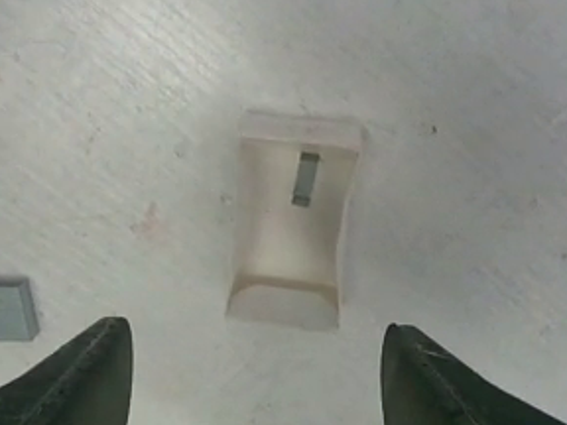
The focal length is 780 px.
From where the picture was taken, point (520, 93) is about 0.186 m away.
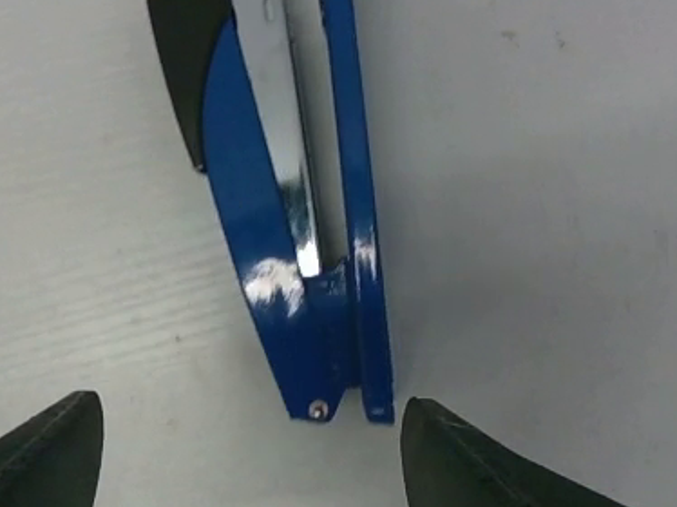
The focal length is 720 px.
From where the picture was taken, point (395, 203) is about 0.241 m away.
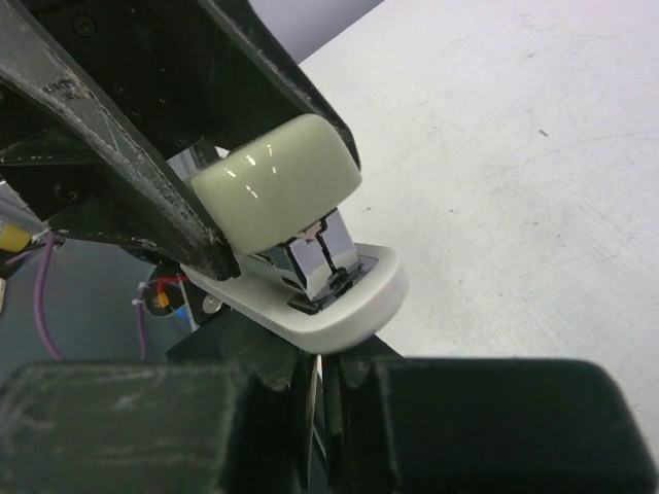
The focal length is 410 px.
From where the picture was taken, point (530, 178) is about 0.420 m away.
